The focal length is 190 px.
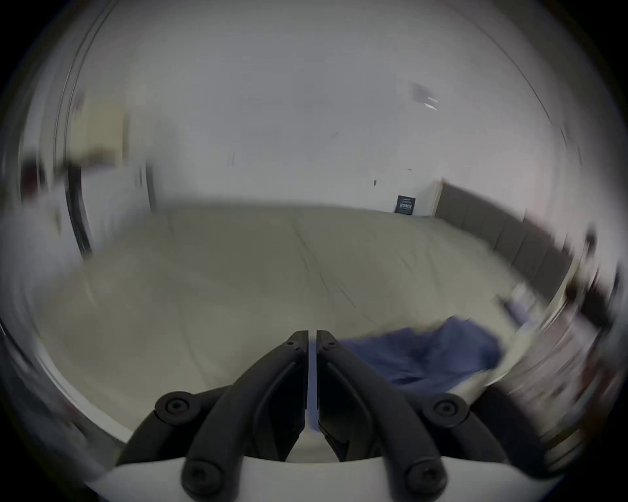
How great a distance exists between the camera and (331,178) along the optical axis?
1.160 metres

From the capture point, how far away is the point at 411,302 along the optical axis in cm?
43.5

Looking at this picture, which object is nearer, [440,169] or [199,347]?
[199,347]

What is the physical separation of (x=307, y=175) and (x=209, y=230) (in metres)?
0.808

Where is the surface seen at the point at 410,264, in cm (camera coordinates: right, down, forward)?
(34.5, 4.6, 60.8)

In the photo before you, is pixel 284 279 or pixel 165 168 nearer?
pixel 284 279

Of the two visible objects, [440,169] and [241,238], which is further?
[440,169]

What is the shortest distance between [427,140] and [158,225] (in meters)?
1.640

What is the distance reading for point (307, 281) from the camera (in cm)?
41.7

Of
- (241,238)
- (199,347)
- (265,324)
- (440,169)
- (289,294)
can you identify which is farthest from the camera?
(440,169)

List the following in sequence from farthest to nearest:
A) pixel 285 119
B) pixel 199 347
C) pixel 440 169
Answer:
pixel 440 169, pixel 285 119, pixel 199 347

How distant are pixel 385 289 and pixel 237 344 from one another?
0.374m

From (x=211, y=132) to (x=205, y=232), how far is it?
0.866 m

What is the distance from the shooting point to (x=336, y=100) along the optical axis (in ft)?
2.918

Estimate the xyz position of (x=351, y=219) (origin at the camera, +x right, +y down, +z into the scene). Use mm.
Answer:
(178, -156, 877)

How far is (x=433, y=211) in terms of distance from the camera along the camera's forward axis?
1.358 metres

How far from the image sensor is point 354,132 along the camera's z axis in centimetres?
101.1

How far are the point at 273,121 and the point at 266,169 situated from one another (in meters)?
0.311

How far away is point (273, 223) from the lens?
2.095ft

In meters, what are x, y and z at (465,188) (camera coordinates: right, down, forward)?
(1.398, -0.586, 1.280)

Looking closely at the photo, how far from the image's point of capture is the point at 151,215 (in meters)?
0.500

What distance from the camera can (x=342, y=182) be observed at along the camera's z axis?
118.4cm

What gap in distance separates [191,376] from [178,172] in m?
1.318
